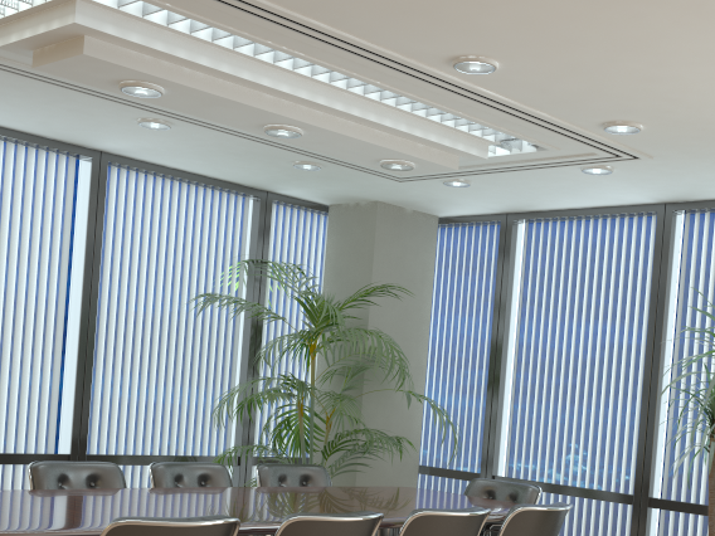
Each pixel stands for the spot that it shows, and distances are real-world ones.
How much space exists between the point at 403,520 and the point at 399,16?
2.66 meters

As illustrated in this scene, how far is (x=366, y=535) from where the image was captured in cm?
516

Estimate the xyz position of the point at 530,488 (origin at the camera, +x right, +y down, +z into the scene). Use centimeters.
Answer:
(121, 153, 758)

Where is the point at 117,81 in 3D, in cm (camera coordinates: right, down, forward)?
(-118, -91, 566)

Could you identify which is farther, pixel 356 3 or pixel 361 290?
pixel 361 290

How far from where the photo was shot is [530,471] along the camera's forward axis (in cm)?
922

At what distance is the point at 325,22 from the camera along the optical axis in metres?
5.08

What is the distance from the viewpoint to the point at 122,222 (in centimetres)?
873

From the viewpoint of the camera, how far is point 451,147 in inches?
271

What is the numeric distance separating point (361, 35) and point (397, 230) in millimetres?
4588

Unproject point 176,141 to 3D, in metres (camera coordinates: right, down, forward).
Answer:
(-1.25, -0.86, 7.88)

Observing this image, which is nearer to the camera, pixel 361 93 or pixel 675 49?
pixel 675 49

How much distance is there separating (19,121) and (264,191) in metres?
2.42

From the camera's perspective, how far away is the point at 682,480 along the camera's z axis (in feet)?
27.1

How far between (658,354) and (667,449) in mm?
738

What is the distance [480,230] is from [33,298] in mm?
3962

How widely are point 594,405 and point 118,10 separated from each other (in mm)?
5241

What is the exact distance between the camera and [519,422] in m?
9.37

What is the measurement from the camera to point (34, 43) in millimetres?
5447

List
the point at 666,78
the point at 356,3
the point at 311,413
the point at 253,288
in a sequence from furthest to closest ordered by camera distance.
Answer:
1. the point at 253,288
2. the point at 311,413
3. the point at 666,78
4. the point at 356,3

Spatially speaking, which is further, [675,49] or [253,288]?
[253,288]

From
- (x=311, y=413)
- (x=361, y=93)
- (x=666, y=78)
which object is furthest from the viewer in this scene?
(x=311, y=413)

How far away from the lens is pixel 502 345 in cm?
950
